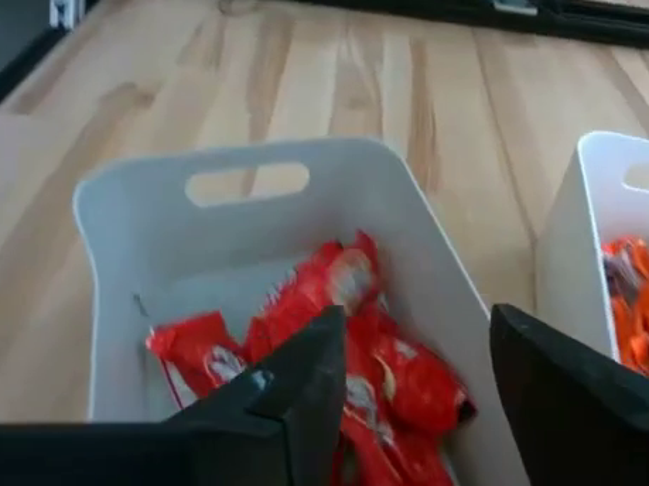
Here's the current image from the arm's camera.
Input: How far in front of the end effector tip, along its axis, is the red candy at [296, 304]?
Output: Roughly 8.2 cm.
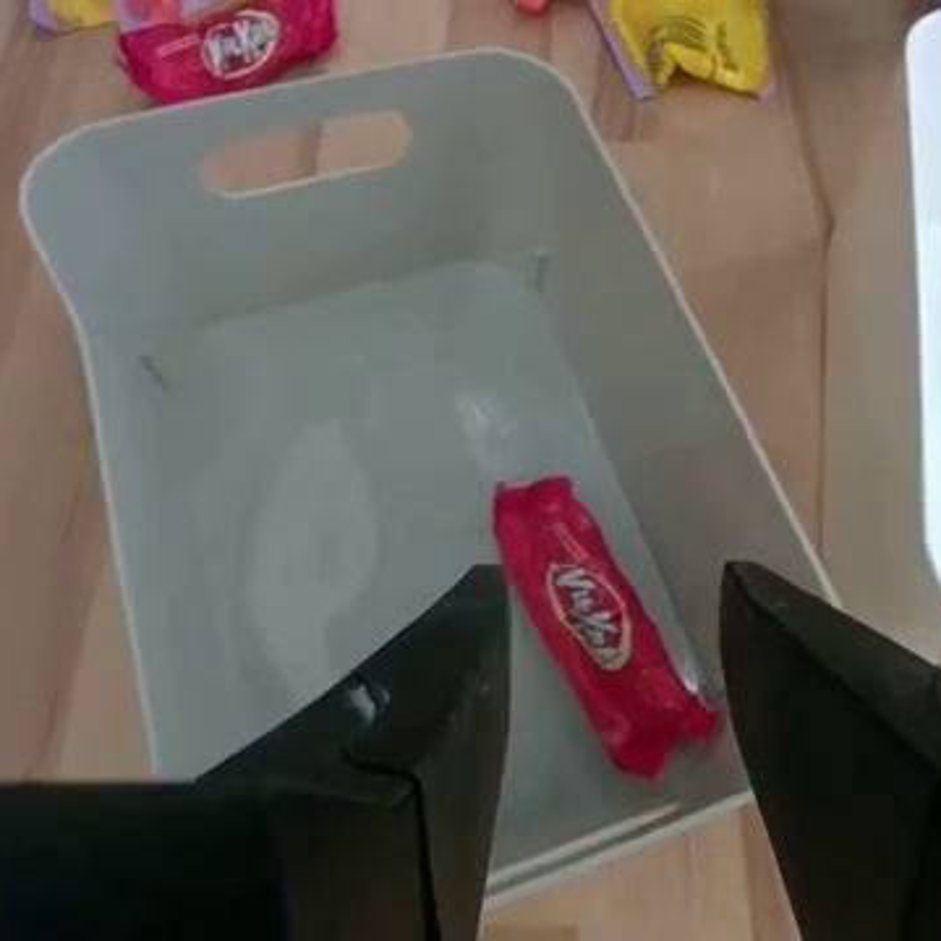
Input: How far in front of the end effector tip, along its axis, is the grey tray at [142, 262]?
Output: Roughly 14.3 cm.
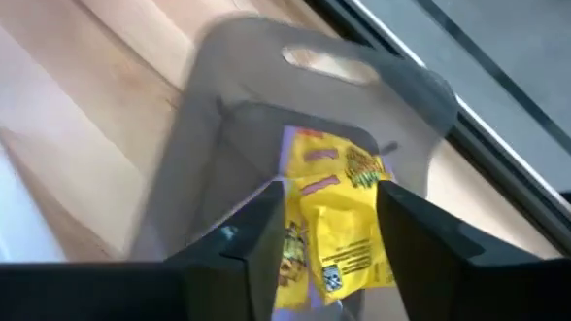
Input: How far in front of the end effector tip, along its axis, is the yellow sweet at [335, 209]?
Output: Roughly 6.4 cm.
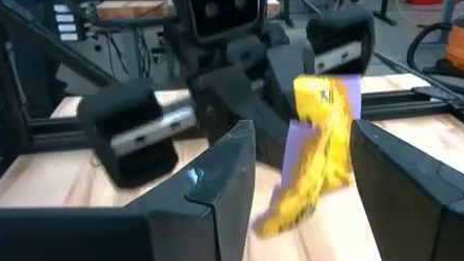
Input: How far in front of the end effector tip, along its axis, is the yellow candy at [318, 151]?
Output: Roughly 1.9 cm.
